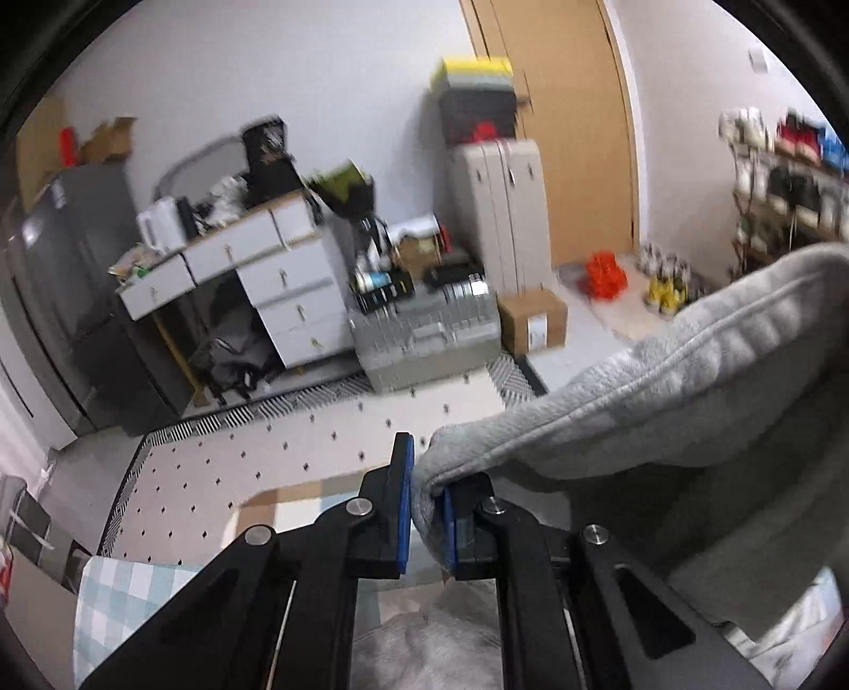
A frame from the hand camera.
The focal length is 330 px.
longest side of the silver suitcase at column 446, row 331 (m) = 0.48
lens-to-silver suitcase at column 446, row 331 distance (m) = 1.04
